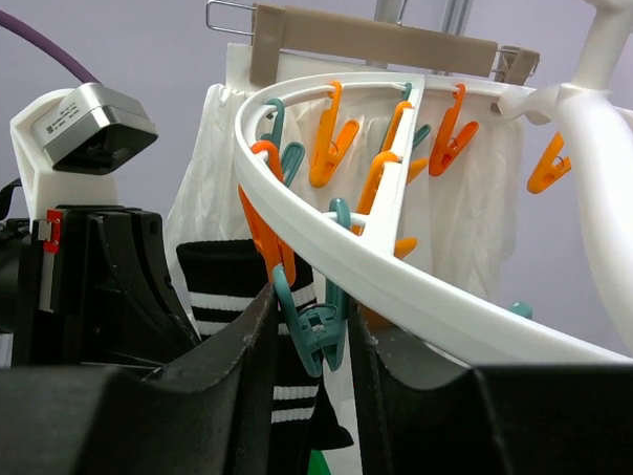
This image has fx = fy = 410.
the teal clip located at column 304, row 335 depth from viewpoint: 15 cm.
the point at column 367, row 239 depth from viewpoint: 12 cm.
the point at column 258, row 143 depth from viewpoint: 16 cm.
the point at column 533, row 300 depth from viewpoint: 70 cm.
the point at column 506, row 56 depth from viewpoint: 36 cm.
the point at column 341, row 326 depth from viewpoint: 15 cm.
